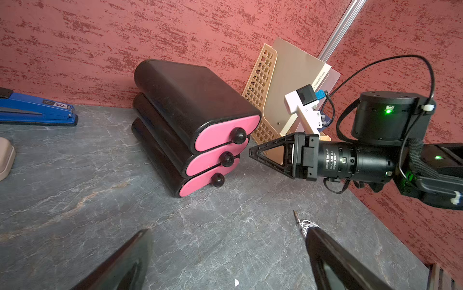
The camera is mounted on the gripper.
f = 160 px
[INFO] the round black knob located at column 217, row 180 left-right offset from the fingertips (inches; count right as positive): -1.0
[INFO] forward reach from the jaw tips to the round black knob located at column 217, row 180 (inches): 8.9
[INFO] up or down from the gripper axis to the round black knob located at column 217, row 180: down
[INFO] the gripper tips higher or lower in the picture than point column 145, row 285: higher
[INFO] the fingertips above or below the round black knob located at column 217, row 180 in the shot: below
